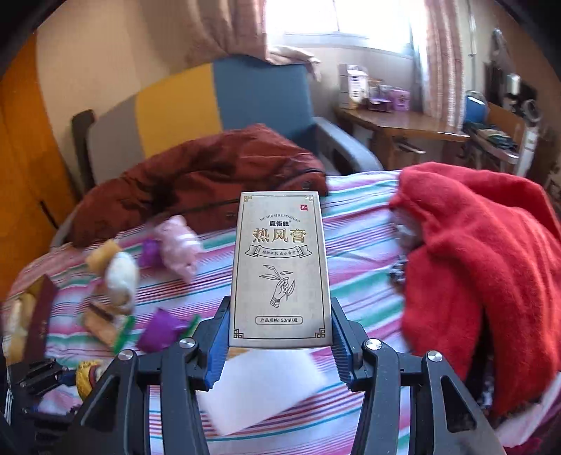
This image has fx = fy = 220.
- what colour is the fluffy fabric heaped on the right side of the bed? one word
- Red
- Work out how far the wooden desk near (x=396, y=123) is from the point at (x=325, y=198). Report lengths in centimeters. Tell me briefly.
- They're about 62.5 centimetres apart.
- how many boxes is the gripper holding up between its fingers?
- The gripper is holding one box.
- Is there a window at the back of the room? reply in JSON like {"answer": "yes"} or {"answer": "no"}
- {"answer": "yes"}
- Which one is more in the foreground, the wooden desk near (x=396, y=123) or the pale gold ointment box near (x=281, y=273)? Tell me briefly.
- The pale gold ointment box is in front.
- For the log: distance between the point at (x=244, y=366) and the pale gold ointment box near (x=281, y=273) in centimeters? Tell me briefly.
- The distance is about 9.1 centimetres.
